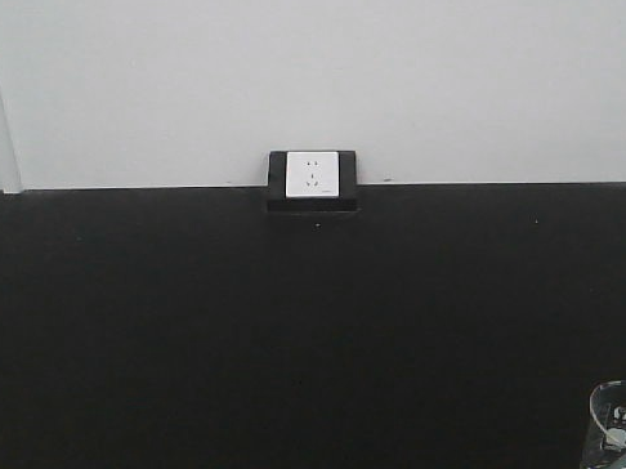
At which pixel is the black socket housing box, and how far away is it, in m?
(316, 181), 1.036 m
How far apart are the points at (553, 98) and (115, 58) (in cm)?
71.9
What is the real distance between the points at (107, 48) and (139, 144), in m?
0.167
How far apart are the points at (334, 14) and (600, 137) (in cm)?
51.1
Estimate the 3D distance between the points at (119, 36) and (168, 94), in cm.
11.5
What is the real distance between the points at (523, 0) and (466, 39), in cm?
10.4
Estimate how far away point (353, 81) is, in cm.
104.1
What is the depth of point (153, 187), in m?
1.098
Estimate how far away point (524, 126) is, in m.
1.078
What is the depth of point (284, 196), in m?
1.021
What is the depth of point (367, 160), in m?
1.098
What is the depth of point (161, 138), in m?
1.062
